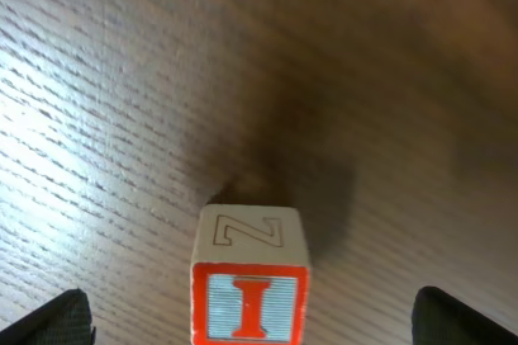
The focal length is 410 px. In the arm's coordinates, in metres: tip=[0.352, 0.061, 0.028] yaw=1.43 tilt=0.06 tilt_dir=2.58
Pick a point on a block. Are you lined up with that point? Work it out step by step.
Block: at (251, 249)
Where the gripper would land: (244, 291)
Gap right in the picture ≈ 0.002 m
Gap up in the picture ≈ 0.008 m
Picture right, in the arm's axes = (cos(yaw), sin(yaw)) = (cos(1.43), sin(1.43)) = (0.140, 0.990)
Picture up, in the arm's axes = (-sin(yaw), cos(yaw)) = (-0.990, 0.140)
Move = gap right × picture right + gap up × picture up = 0.002 × (0.140, 0.990) + 0.008 × (-0.990, 0.140) = (-0.008, 0.003) m
Goal = tip + move = (0.352, 0.061) + (-0.008, 0.003) = (0.344, 0.064) m
Distance to move = √((-0.008)² + 0.003²) = 0.009 m
Lined up (within 0.02 m)? 0.009 < 0.02, so yes
